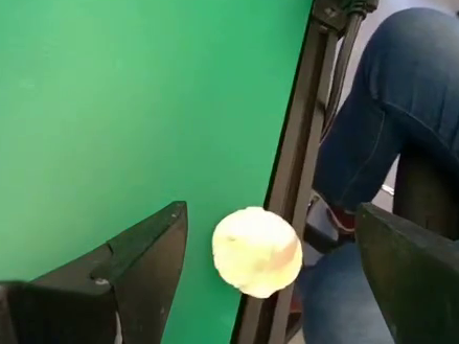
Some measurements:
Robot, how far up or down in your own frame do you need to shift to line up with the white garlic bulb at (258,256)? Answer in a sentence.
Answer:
For the arm to point straight at the white garlic bulb at (258,256), its up/down shift in the gripper's own frame is 18 millimetres down.
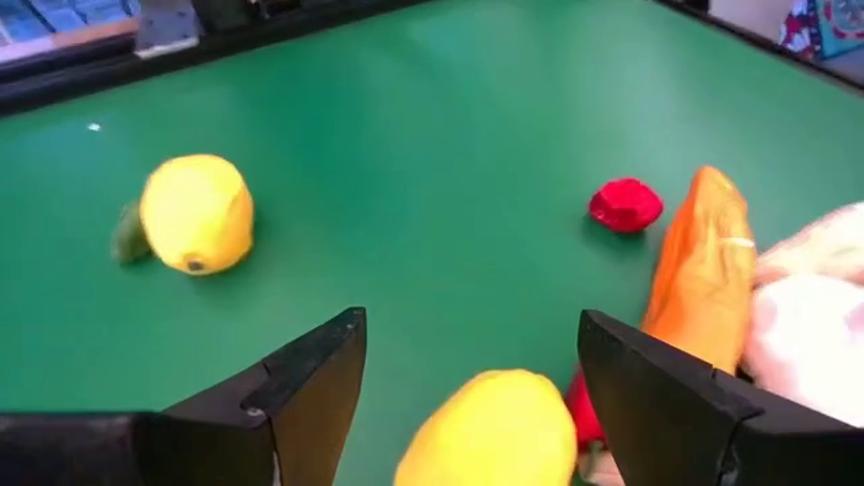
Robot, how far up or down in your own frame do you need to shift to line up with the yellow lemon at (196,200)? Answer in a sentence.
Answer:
For the arm to point straight at the yellow lemon at (196,200), its up/down shift in the gripper's own frame is 6 millimetres up.
